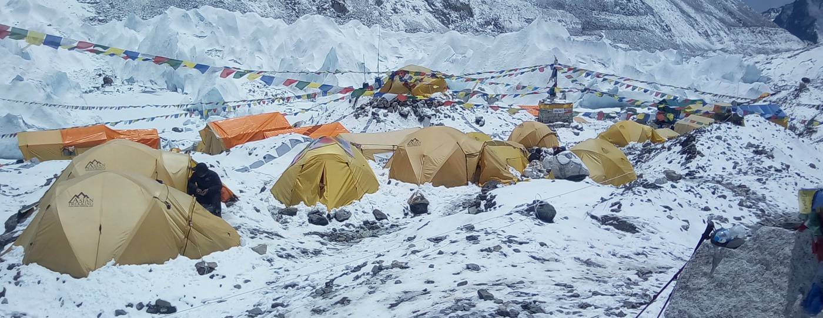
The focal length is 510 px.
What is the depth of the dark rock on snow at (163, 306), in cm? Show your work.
Edge pixels: (146, 306), (176, 307)
True size ≈ 36.3 cm
Size in pixels = √((176 − 146)² + (307 − 306)²) = 30 px
Distance from the camera = focal length × true size ÷ size in pixels = 510 × 36.3 ÷ 30 = 617.1 cm
